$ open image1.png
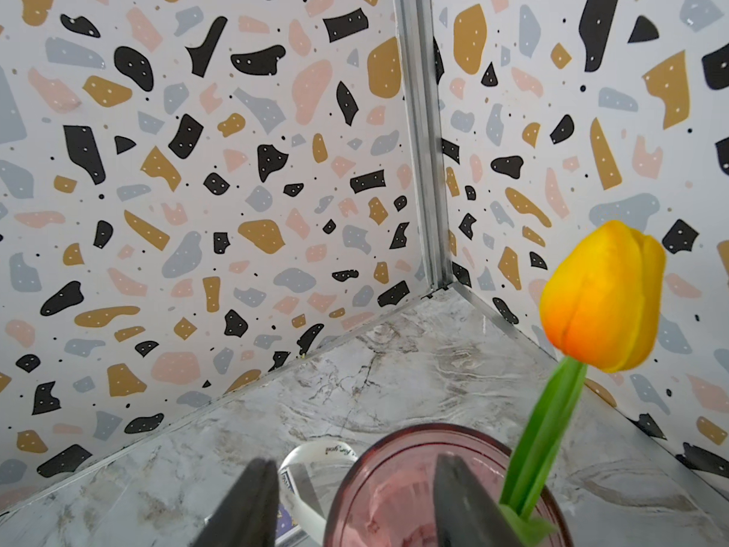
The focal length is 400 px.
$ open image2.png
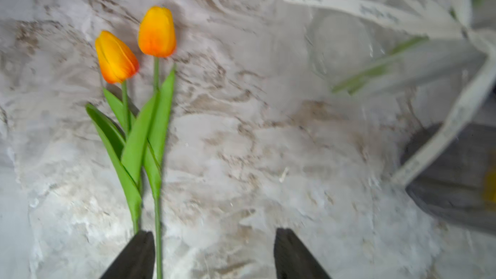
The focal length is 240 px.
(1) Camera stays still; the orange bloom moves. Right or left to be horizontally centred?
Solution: right
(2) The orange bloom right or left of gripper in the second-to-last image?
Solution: right
